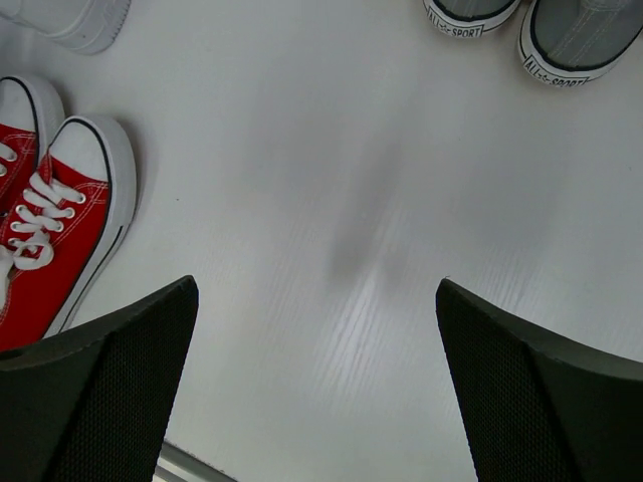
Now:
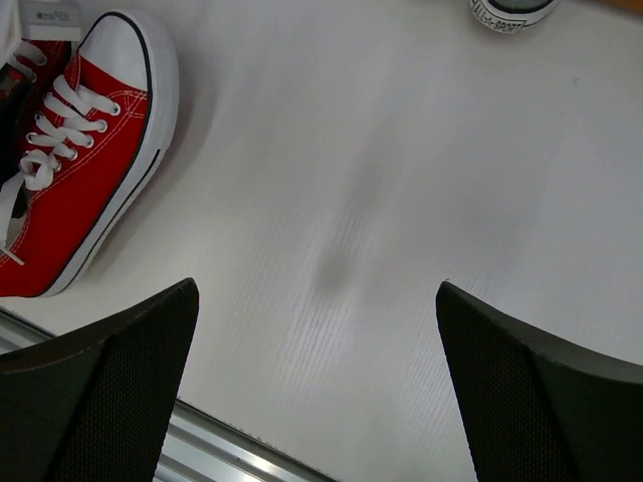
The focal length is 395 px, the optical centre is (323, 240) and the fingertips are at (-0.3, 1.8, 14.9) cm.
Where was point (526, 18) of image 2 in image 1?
[589, 75]
